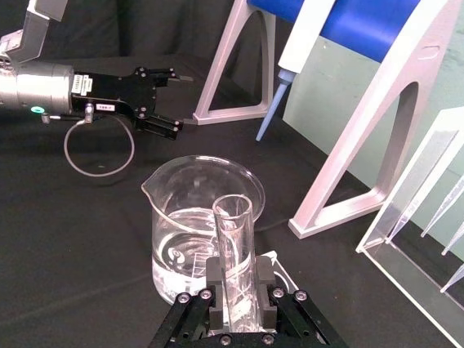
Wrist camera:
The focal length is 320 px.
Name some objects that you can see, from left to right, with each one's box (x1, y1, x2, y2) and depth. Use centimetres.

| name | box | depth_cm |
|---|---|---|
| clear glass beaker | [141, 155, 265, 304] | 30.7 |
| clear plastic pipette tip | [386, 188, 426, 243] | 32.7 |

